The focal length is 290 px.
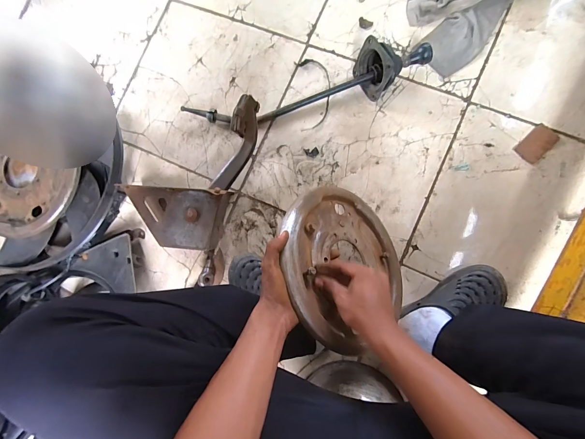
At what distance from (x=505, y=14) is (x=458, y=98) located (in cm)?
20.7

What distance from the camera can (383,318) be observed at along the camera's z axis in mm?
397

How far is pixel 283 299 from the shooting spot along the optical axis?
428mm

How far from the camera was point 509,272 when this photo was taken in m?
0.604

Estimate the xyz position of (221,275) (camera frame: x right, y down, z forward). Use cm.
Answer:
(-16.5, 13.0, 68.4)

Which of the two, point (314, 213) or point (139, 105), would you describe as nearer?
point (314, 213)

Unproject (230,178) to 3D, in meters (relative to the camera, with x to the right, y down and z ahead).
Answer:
(-0.136, -0.091, 0.647)

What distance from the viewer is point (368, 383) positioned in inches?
22.01

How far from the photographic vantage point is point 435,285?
0.625 meters

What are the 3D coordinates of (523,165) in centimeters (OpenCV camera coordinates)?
(49.3, -11.5, 62.6)

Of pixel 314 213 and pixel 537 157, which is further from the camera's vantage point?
pixel 537 157

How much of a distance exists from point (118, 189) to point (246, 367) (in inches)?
19.61

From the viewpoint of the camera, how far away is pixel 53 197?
2.024 feet

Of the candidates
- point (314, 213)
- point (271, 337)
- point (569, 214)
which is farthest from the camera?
point (569, 214)

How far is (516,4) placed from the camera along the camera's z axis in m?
0.641

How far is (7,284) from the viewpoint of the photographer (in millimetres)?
676

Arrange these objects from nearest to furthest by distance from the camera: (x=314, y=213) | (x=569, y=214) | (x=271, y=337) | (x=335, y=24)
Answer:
(x=271, y=337) < (x=314, y=213) < (x=569, y=214) < (x=335, y=24)

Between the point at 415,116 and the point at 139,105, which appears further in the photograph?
the point at 139,105

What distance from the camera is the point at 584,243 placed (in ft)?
1.571

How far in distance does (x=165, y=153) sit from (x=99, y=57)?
30.3 centimetres

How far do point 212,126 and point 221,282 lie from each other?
0.374 meters

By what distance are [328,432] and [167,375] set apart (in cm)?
20.5

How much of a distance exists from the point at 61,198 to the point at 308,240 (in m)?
0.522
